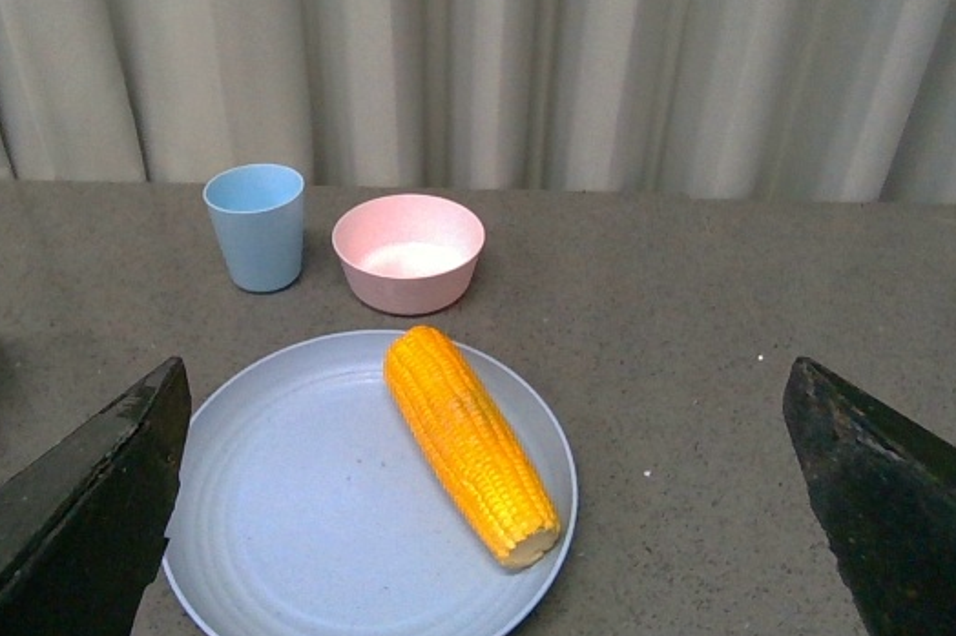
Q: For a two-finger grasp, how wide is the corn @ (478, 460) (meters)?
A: I'd estimate 0.048 meters.
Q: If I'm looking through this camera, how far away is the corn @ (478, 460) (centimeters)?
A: That's 37.9 centimeters.
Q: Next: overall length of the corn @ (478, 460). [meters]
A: It's about 0.151 meters long.
